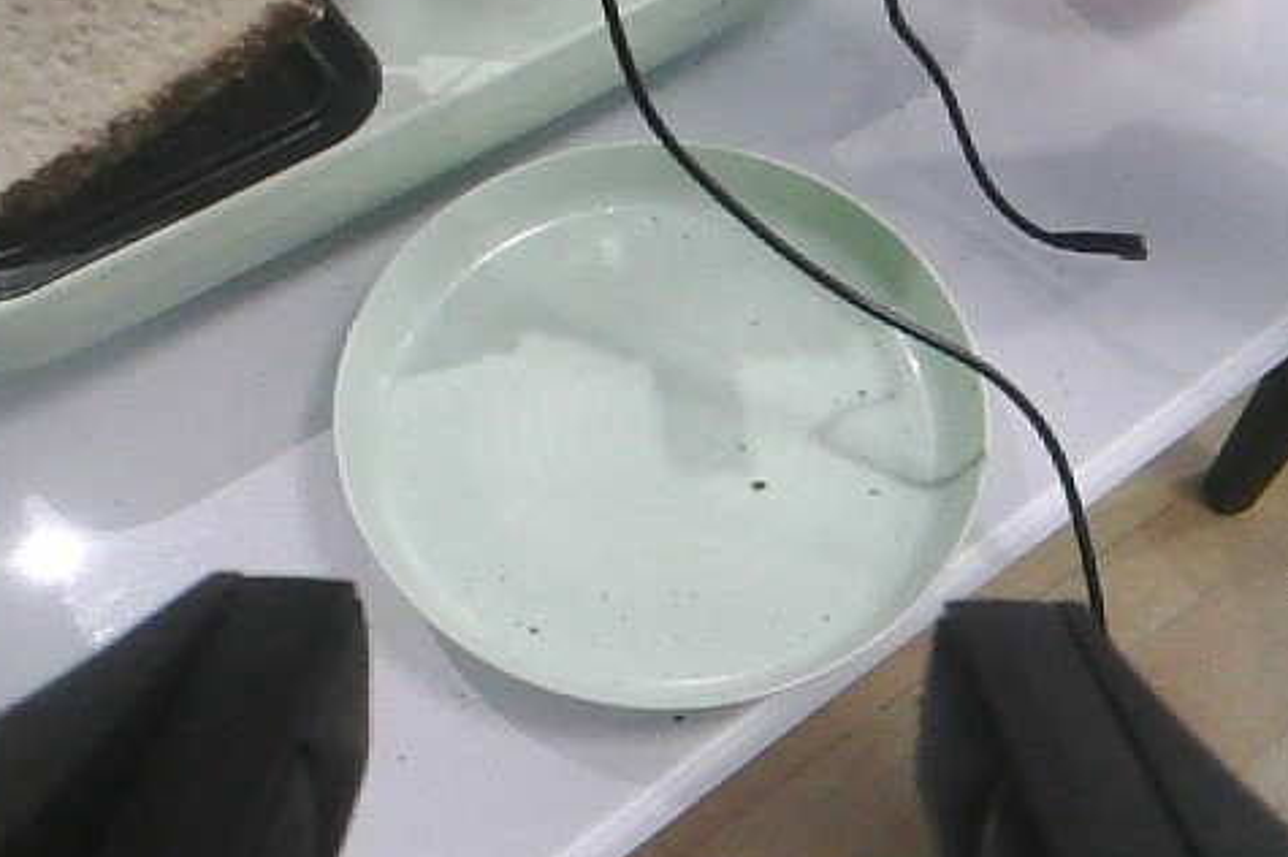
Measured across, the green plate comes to 178 mm.
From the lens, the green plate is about 384 mm away.
